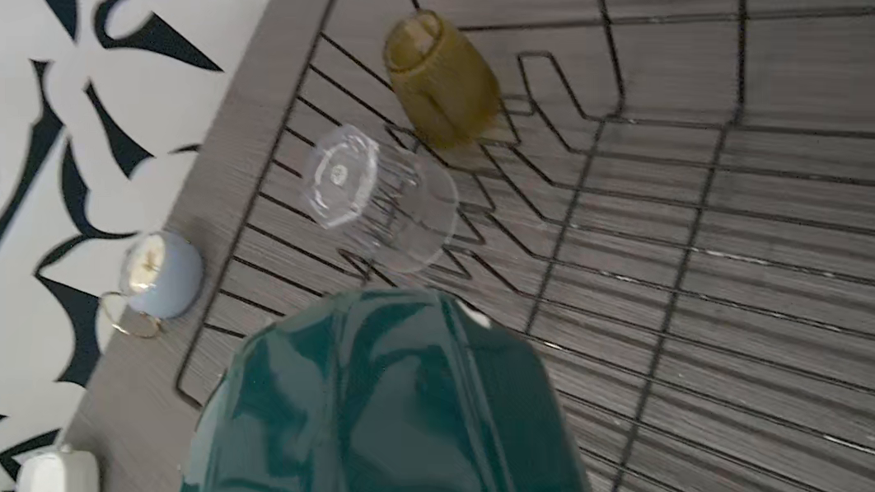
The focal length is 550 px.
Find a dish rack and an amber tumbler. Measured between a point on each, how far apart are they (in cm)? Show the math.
Dish rack: at (836, 235), depth ≈ 30.9 cm
Amber tumbler: at (441, 77), depth ≈ 38.8 cm
Gap across the image ≈ 24.2 cm
Depth gap = 38.8 - 30.9 = 7.9 cm
Straight-line distance = sqrt(gap across the image^2 + depth gap^2) = sqrt(24.2^2 + 7.9^2) = 25.5 cm
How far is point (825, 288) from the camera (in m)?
0.30
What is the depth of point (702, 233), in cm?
34.6
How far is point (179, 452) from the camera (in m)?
0.55
